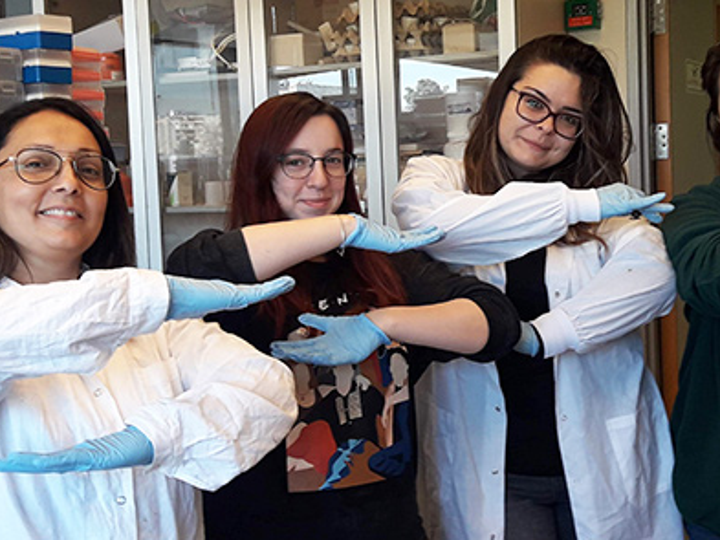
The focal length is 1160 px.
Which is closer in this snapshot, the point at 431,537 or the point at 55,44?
the point at 431,537

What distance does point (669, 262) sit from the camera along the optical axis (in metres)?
1.78

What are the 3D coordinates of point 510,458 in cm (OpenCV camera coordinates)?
(24, 30, 182)

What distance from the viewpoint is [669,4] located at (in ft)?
11.5

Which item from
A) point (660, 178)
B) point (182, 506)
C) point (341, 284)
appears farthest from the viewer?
point (660, 178)

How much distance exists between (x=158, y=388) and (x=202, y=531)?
0.70ft

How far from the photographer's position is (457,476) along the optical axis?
186 centimetres

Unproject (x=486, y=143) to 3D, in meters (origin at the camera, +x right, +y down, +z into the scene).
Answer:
(0.21, -0.21, 1.89)

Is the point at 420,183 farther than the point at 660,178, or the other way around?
the point at 660,178

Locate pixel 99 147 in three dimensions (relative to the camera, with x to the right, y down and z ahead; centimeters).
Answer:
(-33, -16, 148)

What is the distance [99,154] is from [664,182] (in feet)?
7.92

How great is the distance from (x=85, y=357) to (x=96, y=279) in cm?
8

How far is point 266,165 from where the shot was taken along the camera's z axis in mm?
1679

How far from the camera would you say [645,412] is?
1.88 meters

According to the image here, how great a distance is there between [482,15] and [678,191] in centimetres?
82

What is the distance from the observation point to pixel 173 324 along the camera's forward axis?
1.49 m

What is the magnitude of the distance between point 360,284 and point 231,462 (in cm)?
49

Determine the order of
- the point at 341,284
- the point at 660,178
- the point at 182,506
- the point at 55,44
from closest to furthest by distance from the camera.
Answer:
the point at 182,506, the point at 341,284, the point at 55,44, the point at 660,178

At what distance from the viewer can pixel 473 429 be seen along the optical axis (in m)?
1.82

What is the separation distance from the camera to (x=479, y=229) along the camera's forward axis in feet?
5.75

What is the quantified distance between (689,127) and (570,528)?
87.8 inches

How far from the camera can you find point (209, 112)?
4084 millimetres

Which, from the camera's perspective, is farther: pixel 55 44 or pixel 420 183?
pixel 55 44
